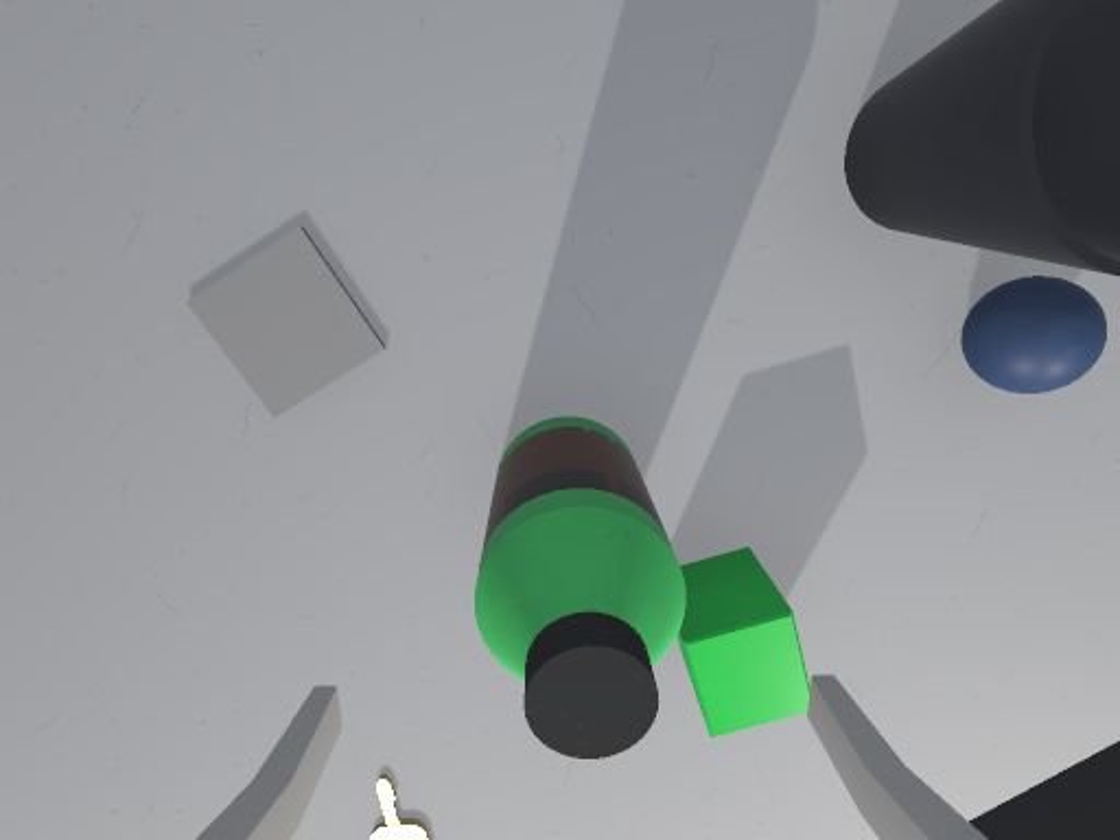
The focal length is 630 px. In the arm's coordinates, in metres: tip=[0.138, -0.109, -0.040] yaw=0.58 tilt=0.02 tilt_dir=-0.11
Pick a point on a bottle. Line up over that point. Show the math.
Bottle: pixel (578, 587)
Where the gripper would land: (573, 682)
Gap right in the image ~ 0.002 m
Gap up in the image ~ 0.012 m
Image right, in the arm's axes = (cos(yaw), sin(yaw)) = (cos(0.58), sin(0.58)) = (0.836, 0.548)
Image up, in the arm's axes = (-sin(yaw), cos(yaw)) = (-0.548, 0.836)
Move = gap right * image right + gap up * image up = 0.002 * (0.836, 0.548) + 0.012 * (-0.548, 0.836) = (-0.005, 0.011) m
Target = tip + move = (0.138, -0.109) + (-0.005, 0.011) = (0.133, -0.098) m
Distance to move = sqrt((-0.005)**2 + 0.011**2) = 0.012 m
Lined up before moving (within 0.02 m)? 0.012 < 0.02, so yes
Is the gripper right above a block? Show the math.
Block: pixel (740, 644)
Where the gripper would land: (573, 682)
Gap right in the image ~ 0.064 m
Gap up in the image ~ -0.049 m (as if seen from straight overhead; perspective puts the point's pixel above the landing spot)
Image right, in the arm's axes = (cos(yaw), sin(yaw)) = (cos(0.58), sin(0.58)) = (0.836, 0.548)
Image up, in the arm's axes = (-sin(yaw), cos(yaw)) = (-0.548, 0.836)
Move = gap right * image right + gap up * image up = 0.064 * (0.836, 0.548) + (-0.049) * (-0.548, 0.836) = (0.080, -0.006) m
Target = tip + move = (0.138, -0.109) + (0.080, -0.006) = (0.218, -0.115) m
Distance to move = sqrt(0.080**2 + (-0.006)**2) = 0.080 m
Lined up (within 0.02 m)? 0.080 >= 0.02, so no
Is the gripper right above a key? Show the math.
Key: pixel (392, 819)
Where the gripper would land: (573, 682)
Gap right in the image ~ -0.085 m
Gap up in the image ~ -0.177 m
Image right, in the arm's axes = (cos(yaw), sin(yaw)) = (cos(0.58), sin(0.58)) = (0.836, 0.548)
Image up, in the arm's axes = (-sin(yaw), cos(yaw)) = (-0.548, 0.836)
Move = gap right * image right + gap up * image up = -0.085 * (0.836, 0.548) + (-0.177) * (-0.548, 0.836) = (0.026, -0.195) m
Target = tip + move = (0.138, -0.109) + (0.026, -0.195) = (0.164, -0.304) m
Distance to move = sqrt(0.026**2 + (-0.195)**2) = 0.197 m
Lined up (within 0.02 m)? 0.197 >= 0.02, so no
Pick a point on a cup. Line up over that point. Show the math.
Cup: pixel (978, 136)
Where the gripper would land: (573, 682)
Gap right in the image ~ 0.098 m
Gap up in the image ~ 0.115 m
Image right, in the arm's axes = (cos(yaw), sin(yaw)) = (cos(0.58), sin(0.58)) = (0.836, 0.548)
Image up, in the arm's axes = (-sin(yaw), cos(yaw)) = (-0.548, 0.836)
Move = gap right * image right + gap up * image up = 0.098 * (0.836, 0.548) + 0.115 * (-0.548, 0.836) = (0.019, 0.150) m
Target = tip + move = (0.138, -0.109) + (0.019, 0.150) = (0.157, 0.041) m
Distance to move = sqrt(0.019**2 + 0.150**2) = 0.151 m
Lined up before moving (within 0.02 m)? 0.151 >= 0.02, so no
